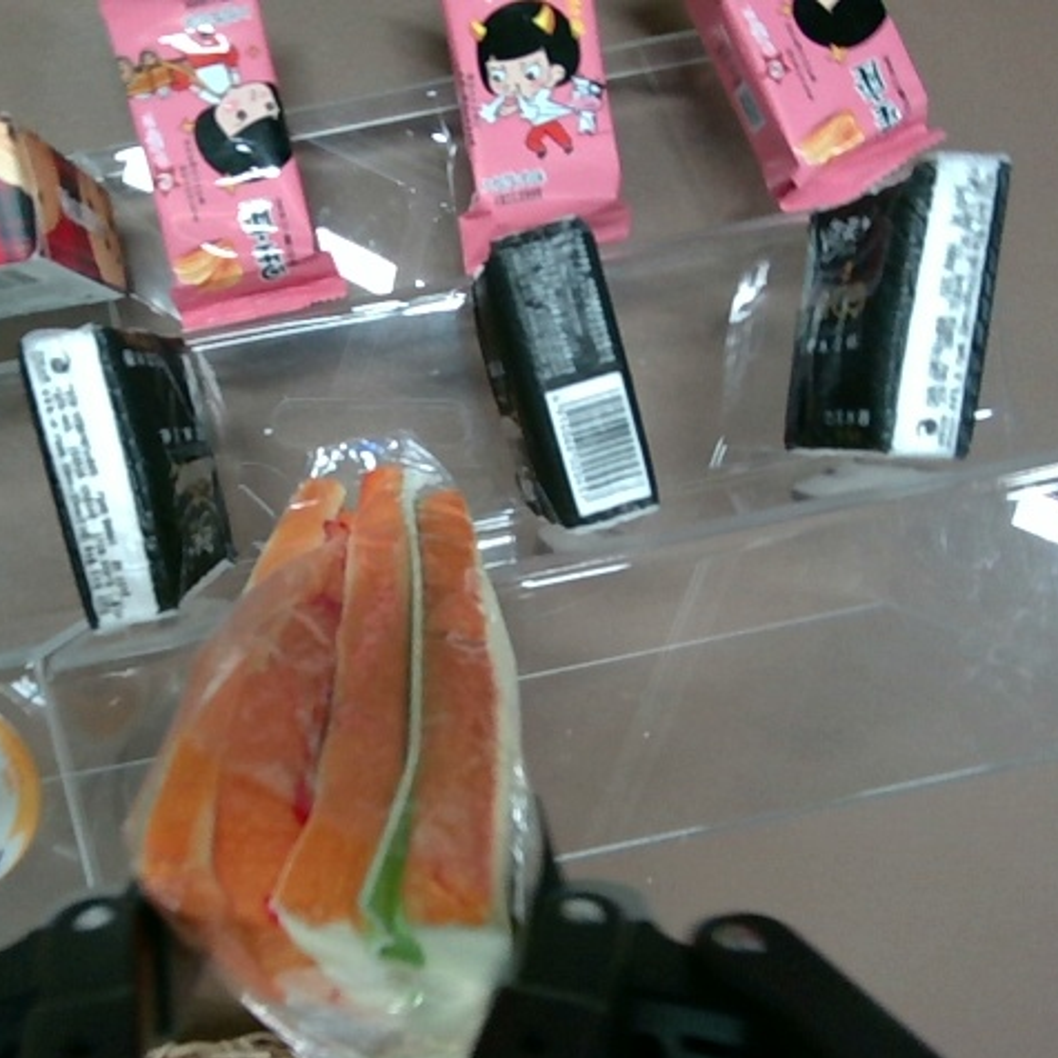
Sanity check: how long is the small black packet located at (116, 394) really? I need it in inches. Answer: 2.8 inches
